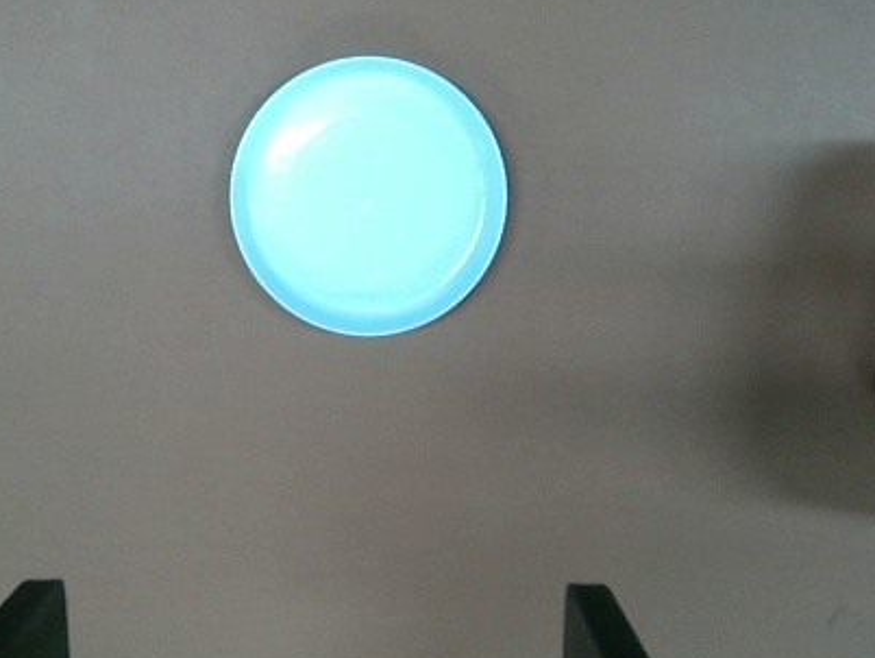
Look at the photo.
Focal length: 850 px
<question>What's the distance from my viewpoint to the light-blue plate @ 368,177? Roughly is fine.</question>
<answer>Maybe 57 centimetres.</answer>
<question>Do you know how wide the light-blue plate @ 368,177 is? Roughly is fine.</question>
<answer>Around 18 centimetres across.</answer>
